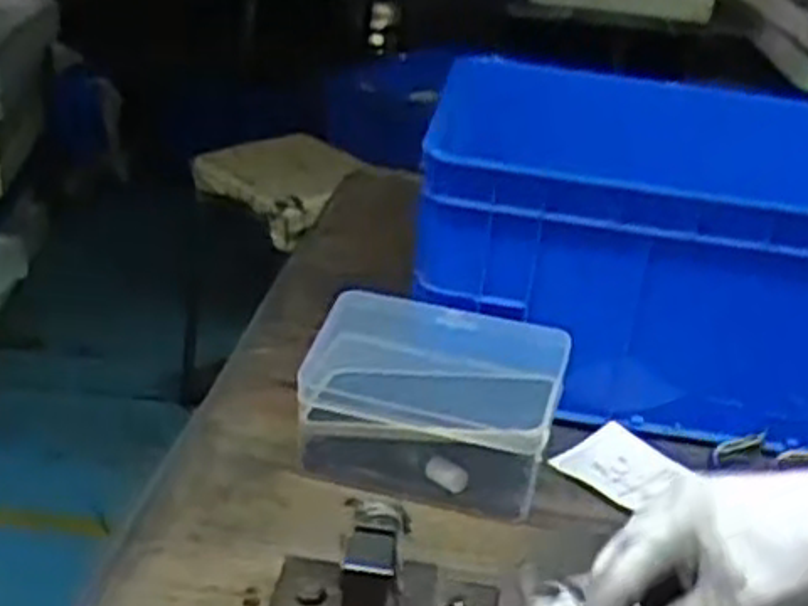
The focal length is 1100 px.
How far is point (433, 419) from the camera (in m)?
0.75
